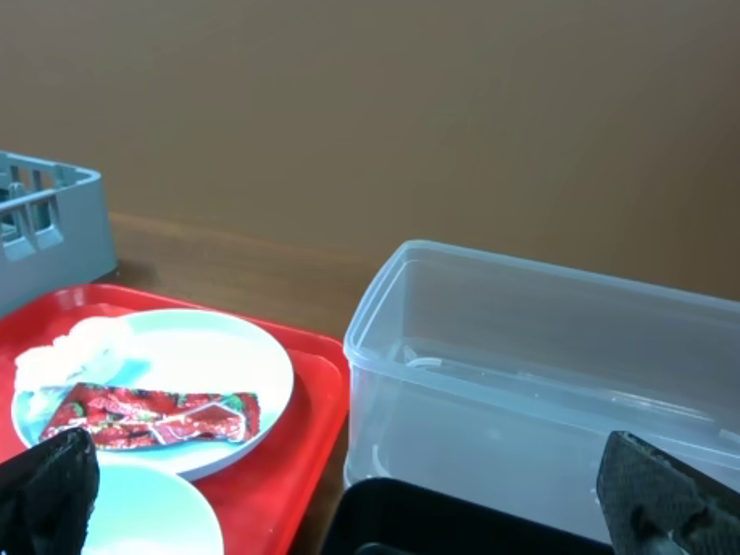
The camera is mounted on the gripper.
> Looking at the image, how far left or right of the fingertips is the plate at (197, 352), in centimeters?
left by 12.4
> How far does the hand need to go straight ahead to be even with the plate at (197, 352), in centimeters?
28.2
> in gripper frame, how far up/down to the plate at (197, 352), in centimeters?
down by 17.0
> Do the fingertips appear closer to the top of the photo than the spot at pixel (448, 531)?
yes
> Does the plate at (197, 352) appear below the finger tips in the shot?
no
